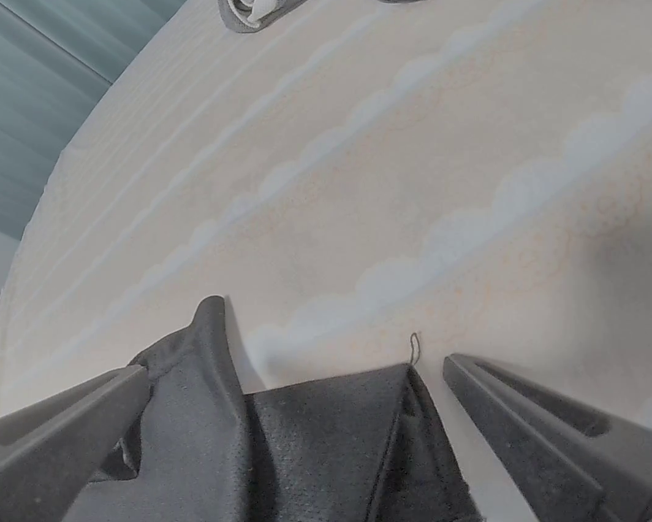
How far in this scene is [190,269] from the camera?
0.175m

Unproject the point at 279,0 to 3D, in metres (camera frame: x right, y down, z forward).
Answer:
(-0.038, -0.235, 0.228)

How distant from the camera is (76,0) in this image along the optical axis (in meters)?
0.792

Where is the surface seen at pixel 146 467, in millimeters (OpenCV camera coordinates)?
(-86, 108, 133)

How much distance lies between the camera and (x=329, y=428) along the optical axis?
0.316 feet

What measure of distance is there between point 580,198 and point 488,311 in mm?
45

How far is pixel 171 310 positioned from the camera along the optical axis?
0.172 meters

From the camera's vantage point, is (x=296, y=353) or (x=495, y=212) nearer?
(x=495, y=212)

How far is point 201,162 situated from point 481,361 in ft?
0.705

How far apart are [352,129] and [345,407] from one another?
11.8 cm

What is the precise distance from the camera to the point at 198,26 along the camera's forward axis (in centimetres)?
44.1

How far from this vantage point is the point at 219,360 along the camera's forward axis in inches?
5.20

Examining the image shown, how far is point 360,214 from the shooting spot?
12.6cm

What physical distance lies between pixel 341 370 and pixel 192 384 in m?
0.075

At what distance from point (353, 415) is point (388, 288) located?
42 millimetres

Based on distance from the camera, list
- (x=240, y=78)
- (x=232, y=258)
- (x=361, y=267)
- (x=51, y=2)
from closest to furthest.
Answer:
(x=361, y=267) → (x=232, y=258) → (x=240, y=78) → (x=51, y=2)

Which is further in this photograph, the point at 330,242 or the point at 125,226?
the point at 125,226

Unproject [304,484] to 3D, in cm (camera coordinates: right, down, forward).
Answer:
(-0.5, 7.0, 9.0)

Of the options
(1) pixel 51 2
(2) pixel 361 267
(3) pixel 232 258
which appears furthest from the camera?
(1) pixel 51 2

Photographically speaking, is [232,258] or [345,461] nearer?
[345,461]

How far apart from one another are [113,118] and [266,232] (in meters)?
0.651

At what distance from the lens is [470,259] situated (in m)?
0.098

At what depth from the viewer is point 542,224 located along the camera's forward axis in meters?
0.088
